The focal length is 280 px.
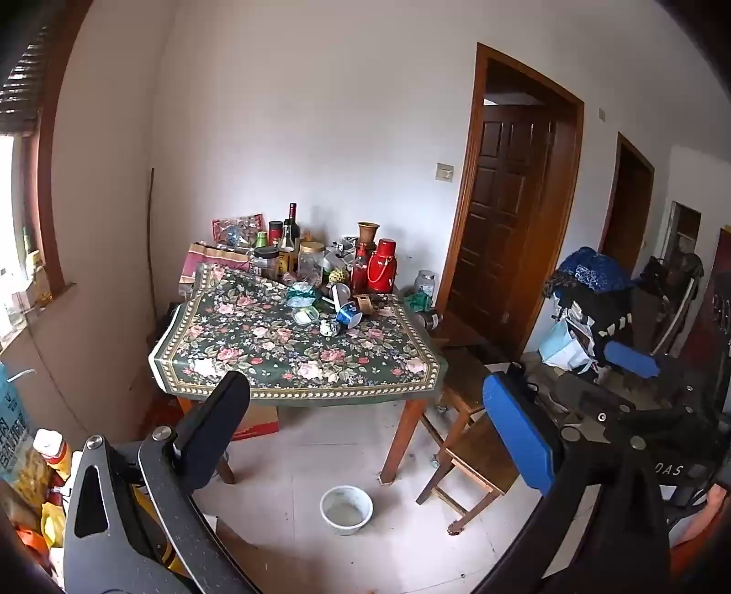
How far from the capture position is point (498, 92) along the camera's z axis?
1.493 meters

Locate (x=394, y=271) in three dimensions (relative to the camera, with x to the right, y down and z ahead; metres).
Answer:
(0.097, -0.081, 1.012)

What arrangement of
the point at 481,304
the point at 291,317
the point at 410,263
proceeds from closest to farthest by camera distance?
the point at 291,317, the point at 410,263, the point at 481,304

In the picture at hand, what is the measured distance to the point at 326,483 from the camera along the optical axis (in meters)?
0.992

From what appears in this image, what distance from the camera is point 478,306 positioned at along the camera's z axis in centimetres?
223.4

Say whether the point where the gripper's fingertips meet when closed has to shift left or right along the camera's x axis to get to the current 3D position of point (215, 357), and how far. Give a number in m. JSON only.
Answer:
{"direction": "left", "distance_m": 0.364}

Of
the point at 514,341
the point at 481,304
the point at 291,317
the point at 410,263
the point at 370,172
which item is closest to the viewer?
the point at 291,317

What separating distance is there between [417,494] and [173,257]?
1.580m

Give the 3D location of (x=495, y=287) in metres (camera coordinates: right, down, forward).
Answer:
(1.014, -0.050, 2.055)

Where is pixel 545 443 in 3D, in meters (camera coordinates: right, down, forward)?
(0.055, 0.047, 0.065)

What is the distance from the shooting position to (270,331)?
0.732 meters

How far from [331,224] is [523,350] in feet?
5.411

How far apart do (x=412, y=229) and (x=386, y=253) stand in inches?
16.12

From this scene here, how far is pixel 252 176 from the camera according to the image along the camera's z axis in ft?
3.535

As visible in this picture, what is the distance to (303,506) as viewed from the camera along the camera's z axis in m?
0.870

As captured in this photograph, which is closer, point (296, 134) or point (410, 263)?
point (296, 134)

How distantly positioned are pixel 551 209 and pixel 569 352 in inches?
36.72

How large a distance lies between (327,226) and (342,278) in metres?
0.338

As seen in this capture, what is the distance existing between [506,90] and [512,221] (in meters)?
0.986

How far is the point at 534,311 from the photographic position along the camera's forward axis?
1723 millimetres

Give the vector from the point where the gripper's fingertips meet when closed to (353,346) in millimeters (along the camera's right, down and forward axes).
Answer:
(-35, 101, 591)

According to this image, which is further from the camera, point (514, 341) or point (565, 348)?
point (514, 341)

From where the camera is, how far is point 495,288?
6.742ft

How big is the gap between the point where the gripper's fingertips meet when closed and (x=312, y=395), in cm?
57.2

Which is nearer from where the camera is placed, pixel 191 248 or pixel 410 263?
pixel 191 248

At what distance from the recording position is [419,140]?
44.41 inches

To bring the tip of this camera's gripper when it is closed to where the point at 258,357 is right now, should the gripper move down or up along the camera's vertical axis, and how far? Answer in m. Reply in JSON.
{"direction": "down", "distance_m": 0.117}
